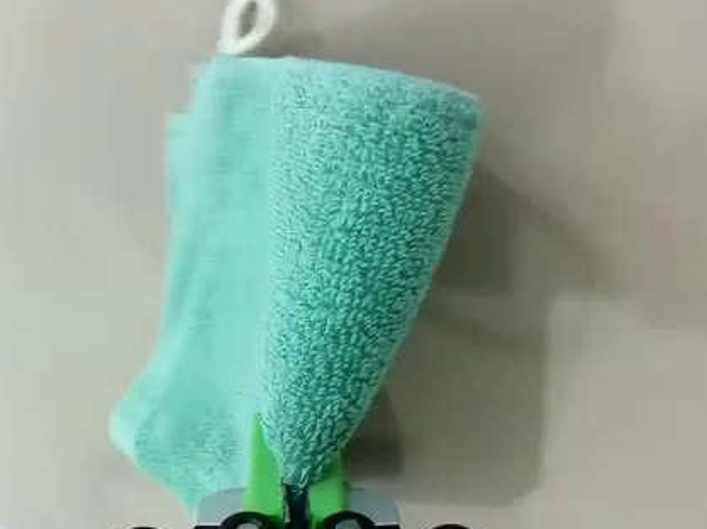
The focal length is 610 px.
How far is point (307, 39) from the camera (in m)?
0.215
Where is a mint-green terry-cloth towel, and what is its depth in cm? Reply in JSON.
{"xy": [317, 172], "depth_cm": 11.3}
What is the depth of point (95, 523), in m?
0.402
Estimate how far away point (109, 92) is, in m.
0.289
